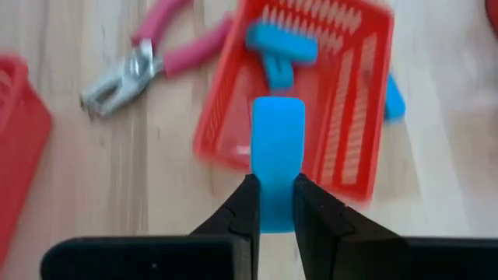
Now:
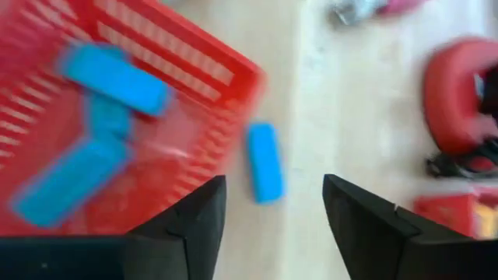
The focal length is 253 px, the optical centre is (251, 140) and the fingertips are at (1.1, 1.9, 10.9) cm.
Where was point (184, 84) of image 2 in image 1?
[320, 42]
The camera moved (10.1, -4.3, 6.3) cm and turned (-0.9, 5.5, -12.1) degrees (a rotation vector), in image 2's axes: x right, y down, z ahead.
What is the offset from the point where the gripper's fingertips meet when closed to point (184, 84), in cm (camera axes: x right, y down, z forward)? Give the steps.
In image 1: (320, 42)
Lens distortion: small
Corrected for the turn = (320, 42) rotated by (0.9, -5.5, 12.1) degrees = (314, 54)
Shift in x = 314 − 184 = 130 px
Pixels from centre = 314 − 251 = 63 px
Depth = (focal length × move right − pixels from centre × move ahead) / shift = (253 × 10.1 − 63 × 6.3) / 130 = (2555.3 − 396.9) / 130 = 2158.4 / 130 = 16.6 cm
Right of the camera = (x − centre x) × depth / focal length = (184 − 251) × 16.6 / 253 = -4.4 cm
Down from the camera = (y − centre y) × depth / focal length = (84 − 140) × 16.6 / 253 = -3.7 cm
From the fingertips = (right, down, depth) − fingertips = (-4.4, -3.7, 16.6) − (1.1, 1.9, 10.9) = (-5.5, -5.6, 5.7) cm
Between the fingers? no
